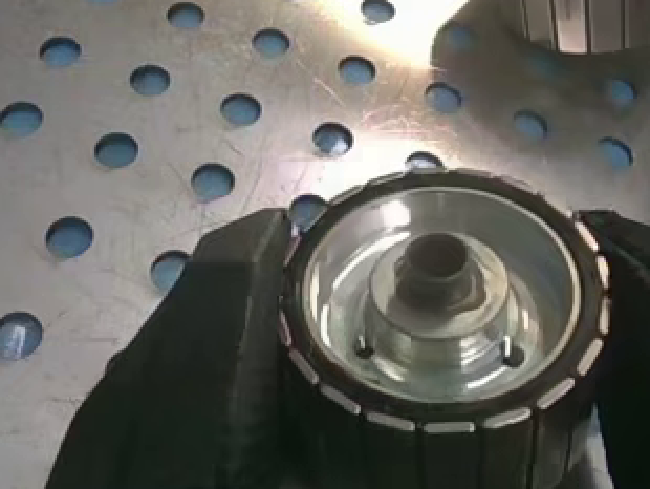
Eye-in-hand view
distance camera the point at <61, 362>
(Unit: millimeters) 107 millimeters
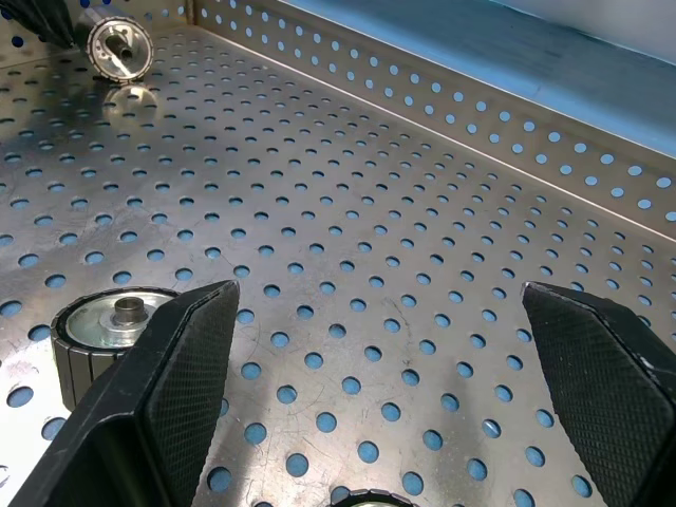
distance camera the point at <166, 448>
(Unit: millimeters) 60 millimeters
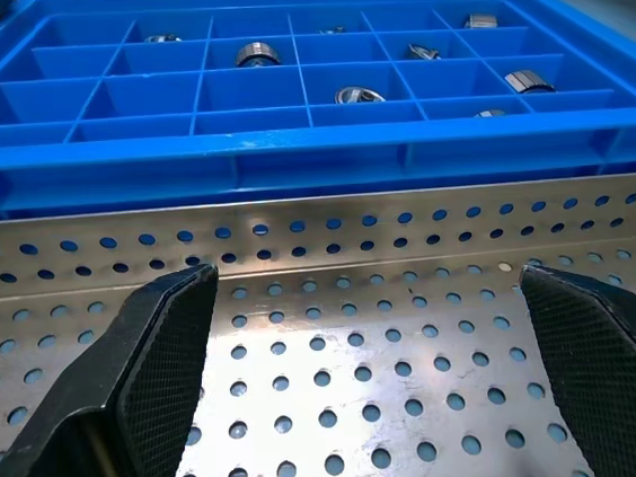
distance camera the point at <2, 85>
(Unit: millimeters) 241 millimeters
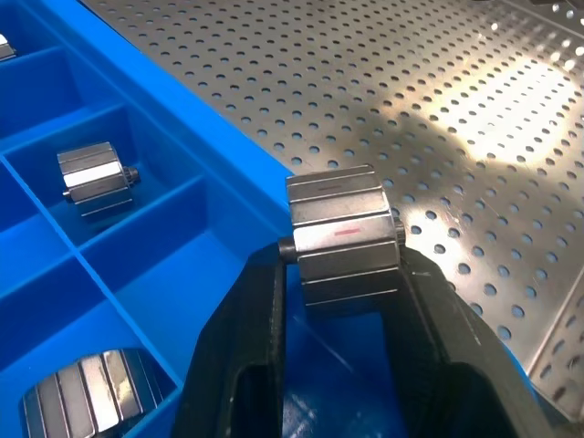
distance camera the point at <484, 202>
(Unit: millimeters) 218 millimeters
